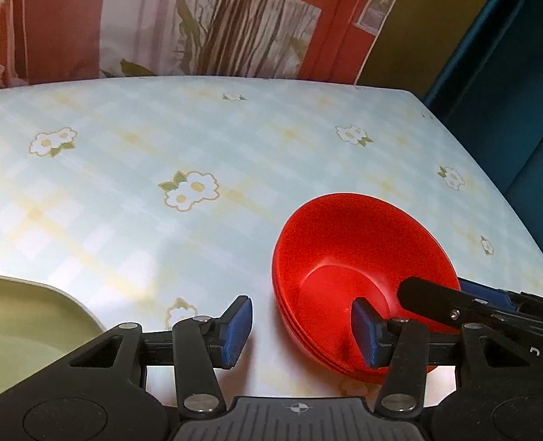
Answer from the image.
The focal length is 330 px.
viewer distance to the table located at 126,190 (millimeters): 236
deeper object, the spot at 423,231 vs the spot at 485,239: spot at 485,239
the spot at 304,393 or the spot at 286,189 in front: spot at 304,393
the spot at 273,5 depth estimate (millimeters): 368
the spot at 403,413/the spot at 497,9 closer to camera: spot at 403,413
